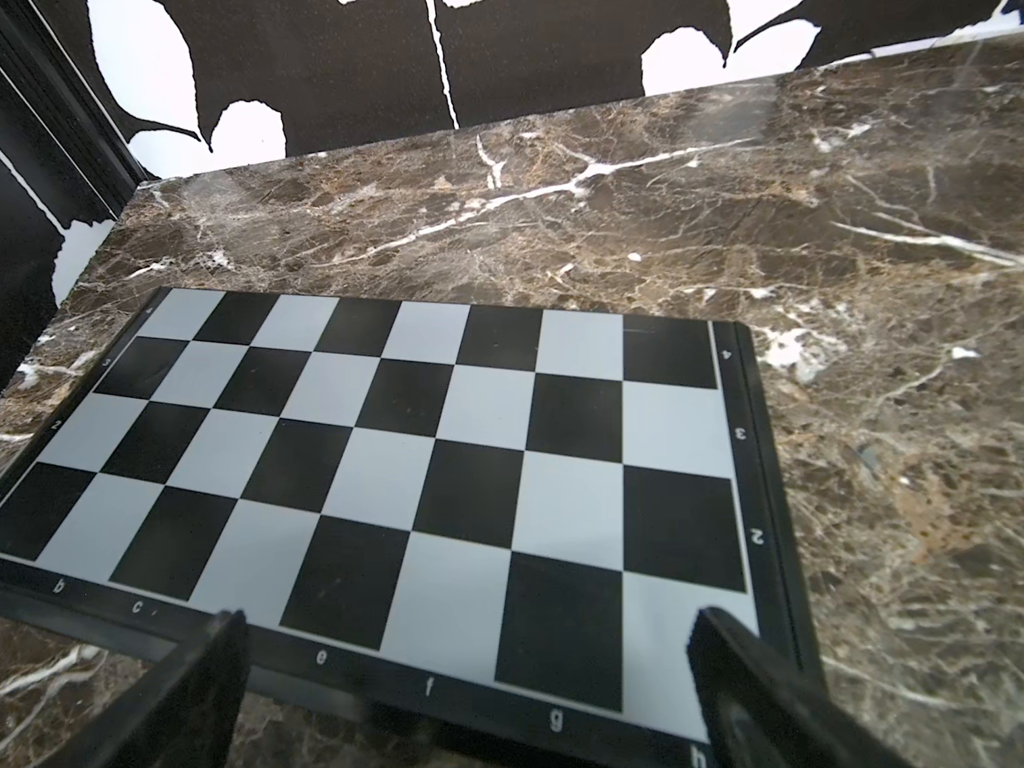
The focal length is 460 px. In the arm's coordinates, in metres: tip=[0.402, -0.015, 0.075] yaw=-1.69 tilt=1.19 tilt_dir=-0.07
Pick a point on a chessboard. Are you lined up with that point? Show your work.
Chessboard: at (384, 468)
Where the gripper would land, going straight down: (476, 661)
Gap right in the picture ~ -0.031 m
Gap up in the picture ~ 0.055 m
Picture right, in the arm's axes = (cos(yaw), sin(yaw)) = (cos(-1.69), sin(-1.69)) = (-0.119, -0.993)
Picture up, in the arm's axes = (-sin(yaw), cos(yaw)) = (0.993, -0.119)
Move = gap right * picture right + gap up * picture up = -0.031 * (-0.119, -0.993) + 0.055 * (0.993, -0.119) = (0.058, 0.024) m
Target = tip + move = (0.402, -0.015) + (0.058, 0.024) = (0.460, 0.009) m
Length of the move = sqrt(0.058**2 + 0.024**2) = 0.063 m
Lined up (within 0.02 m)? 0.063 >= 0.02, so no
